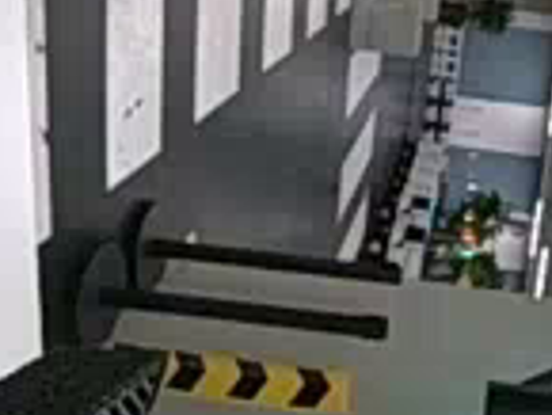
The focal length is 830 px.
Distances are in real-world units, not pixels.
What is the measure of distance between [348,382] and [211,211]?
4.474 feet

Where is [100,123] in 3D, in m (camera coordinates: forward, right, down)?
(2.560, -0.491, -0.251)

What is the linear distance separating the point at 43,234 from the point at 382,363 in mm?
1098

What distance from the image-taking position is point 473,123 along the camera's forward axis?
1451.6 cm

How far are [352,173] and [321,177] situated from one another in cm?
165.9

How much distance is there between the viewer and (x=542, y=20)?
540.34 inches

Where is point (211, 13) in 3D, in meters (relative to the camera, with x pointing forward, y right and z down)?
(3.302, -0.241, -0.762)

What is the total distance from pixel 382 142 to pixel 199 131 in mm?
6809

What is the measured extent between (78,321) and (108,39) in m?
0.808

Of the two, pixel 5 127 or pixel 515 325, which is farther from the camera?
pixel 515 325

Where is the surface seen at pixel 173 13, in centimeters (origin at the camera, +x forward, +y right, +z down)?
(293.9, -34.1, -67.3)

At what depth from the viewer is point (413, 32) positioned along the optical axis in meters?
6.676

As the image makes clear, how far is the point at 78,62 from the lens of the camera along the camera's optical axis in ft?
7.752

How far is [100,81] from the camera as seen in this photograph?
8.245 feet

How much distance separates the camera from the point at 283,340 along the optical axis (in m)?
2.797

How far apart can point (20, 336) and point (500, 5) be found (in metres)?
14.178

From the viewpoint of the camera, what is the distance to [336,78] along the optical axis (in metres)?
6.175

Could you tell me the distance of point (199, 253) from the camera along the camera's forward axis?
116.93 inches

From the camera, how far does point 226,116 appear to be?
370.2 centimetres
